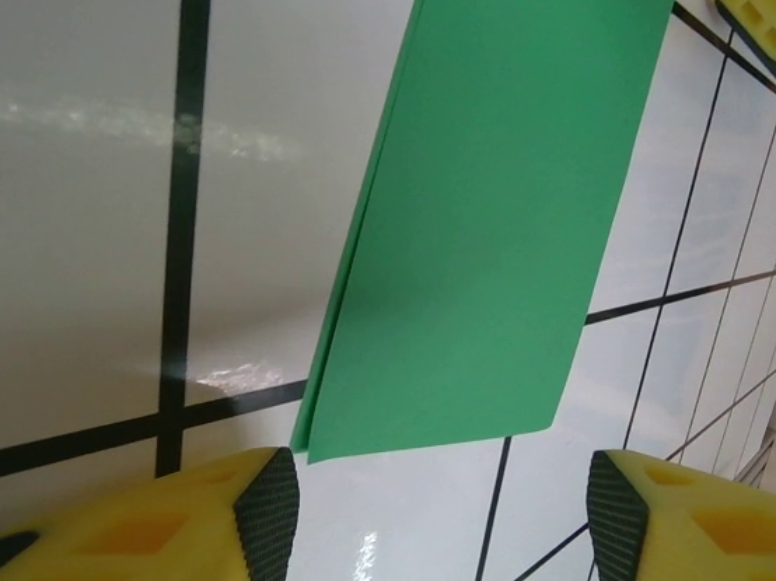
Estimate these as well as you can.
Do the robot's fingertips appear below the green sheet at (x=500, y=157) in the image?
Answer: Yes.
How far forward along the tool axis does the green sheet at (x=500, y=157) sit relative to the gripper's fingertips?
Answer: 0.057 m.
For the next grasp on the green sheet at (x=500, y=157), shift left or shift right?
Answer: My answer: right.
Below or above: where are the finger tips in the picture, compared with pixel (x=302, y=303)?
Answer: The finger tips appear below pixel (x=302, y=303) in the picture.
